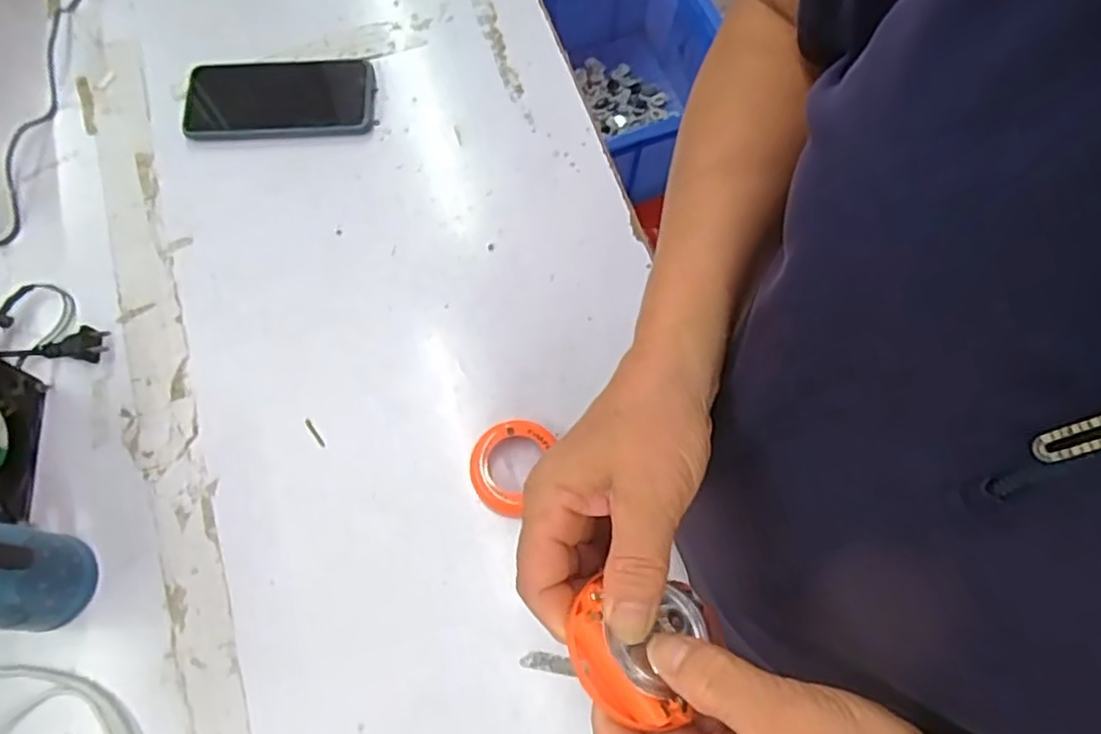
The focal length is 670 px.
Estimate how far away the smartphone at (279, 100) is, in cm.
58.0
